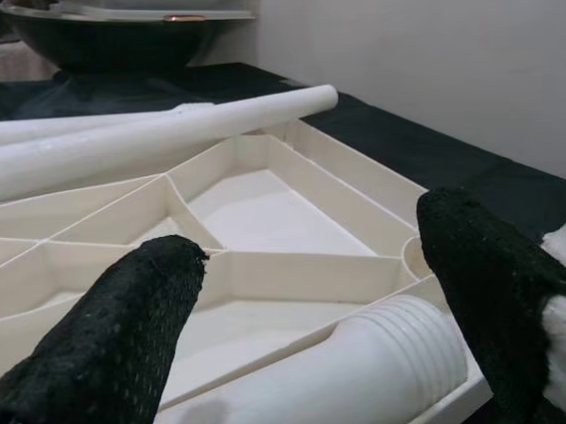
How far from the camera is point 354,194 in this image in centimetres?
29.9

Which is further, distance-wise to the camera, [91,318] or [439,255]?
[439,255]

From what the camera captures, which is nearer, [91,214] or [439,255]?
[439,255]

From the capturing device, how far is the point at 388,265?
229 millimetres

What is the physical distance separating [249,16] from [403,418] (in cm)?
72.5

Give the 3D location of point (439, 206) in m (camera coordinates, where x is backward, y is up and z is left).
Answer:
(-0.092, 0.001, -0.036)

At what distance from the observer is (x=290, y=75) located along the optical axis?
72.6 cm

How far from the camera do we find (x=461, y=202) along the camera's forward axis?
9.1 centimetres

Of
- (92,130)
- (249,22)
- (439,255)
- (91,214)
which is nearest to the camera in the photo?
(439,255)

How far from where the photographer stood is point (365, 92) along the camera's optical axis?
0.62 metres

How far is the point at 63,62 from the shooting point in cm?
67.9

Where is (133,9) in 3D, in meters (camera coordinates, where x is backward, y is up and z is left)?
(-0.625, 0.311, 0.230)

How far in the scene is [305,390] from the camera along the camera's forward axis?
14.5 centimetres

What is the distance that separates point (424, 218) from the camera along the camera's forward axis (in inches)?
3.82

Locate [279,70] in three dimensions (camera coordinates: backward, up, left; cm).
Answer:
(-74.4, 26.0, 0.5)

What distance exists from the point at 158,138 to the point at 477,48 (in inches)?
15.31

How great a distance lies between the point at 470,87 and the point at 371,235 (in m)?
0.32

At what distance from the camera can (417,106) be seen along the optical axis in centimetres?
55.9

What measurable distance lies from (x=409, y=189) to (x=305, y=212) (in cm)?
8.4

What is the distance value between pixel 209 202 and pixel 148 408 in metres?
0.27

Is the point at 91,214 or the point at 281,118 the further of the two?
the point at 281,118

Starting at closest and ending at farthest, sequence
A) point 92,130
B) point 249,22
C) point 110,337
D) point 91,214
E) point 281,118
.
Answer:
point 110,337 < point 91,214 < point 92,130 < point 281,118 < point 249,22

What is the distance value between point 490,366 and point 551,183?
0.43 metres
